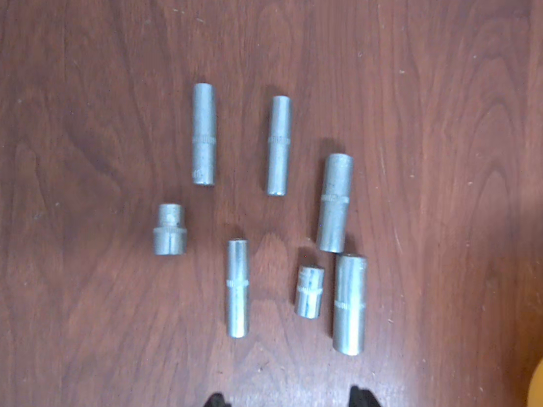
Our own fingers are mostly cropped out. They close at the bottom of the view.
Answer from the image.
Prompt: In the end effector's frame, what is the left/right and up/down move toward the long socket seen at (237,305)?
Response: left: 3.0 centimetres, down: 2.9 centimetres

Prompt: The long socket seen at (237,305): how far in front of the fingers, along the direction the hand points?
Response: 6.7 centimetres

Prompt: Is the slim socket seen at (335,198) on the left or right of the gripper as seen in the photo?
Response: right

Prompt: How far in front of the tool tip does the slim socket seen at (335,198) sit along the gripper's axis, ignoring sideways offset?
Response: 9.2 centimetres

